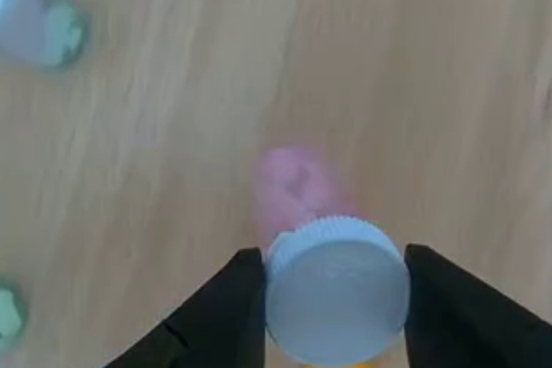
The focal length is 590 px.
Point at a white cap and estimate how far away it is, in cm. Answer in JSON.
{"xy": [334, 266], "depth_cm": 9.2}
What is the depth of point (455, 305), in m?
0.080
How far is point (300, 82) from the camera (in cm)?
16.5
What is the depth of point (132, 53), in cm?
16.1
